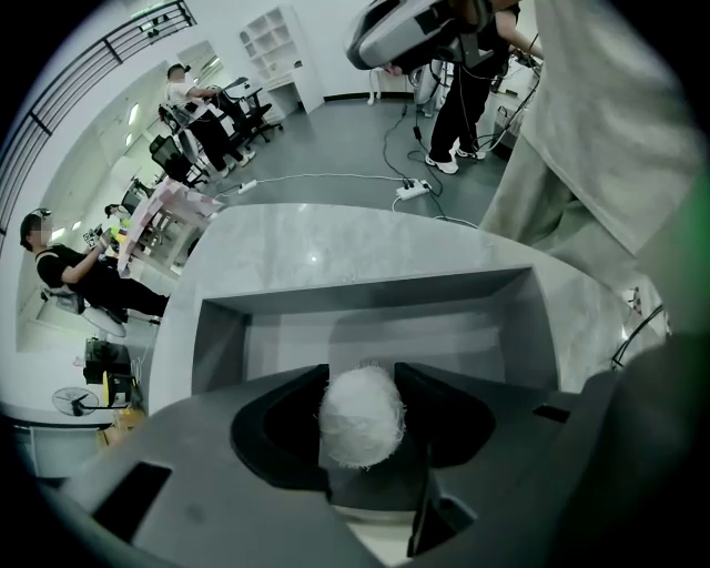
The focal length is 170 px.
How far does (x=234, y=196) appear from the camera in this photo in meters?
1.45

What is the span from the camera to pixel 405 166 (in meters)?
1.16

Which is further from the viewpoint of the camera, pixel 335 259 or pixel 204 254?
pixel 204 254

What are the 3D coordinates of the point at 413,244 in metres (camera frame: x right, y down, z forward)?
(0.049, -0.036, 0.143)

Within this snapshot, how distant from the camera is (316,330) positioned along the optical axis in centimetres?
13.6

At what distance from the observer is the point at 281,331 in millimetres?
140

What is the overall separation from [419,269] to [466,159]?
1.71 m

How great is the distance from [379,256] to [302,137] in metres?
2.44

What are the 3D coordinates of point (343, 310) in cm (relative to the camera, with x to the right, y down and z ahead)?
(-1.2, 2.1, 13.7)

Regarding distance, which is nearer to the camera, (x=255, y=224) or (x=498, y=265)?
(x=498, y=265)

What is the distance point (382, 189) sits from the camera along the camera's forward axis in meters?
1.11

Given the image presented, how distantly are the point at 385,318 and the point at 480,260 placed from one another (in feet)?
0.33

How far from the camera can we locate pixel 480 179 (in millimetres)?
1022

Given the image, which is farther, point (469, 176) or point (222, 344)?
point (469, 176)

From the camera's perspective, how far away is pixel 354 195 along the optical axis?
1130mm

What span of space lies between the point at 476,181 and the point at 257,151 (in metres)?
2.63

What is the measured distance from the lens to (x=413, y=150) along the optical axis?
4.008 feet
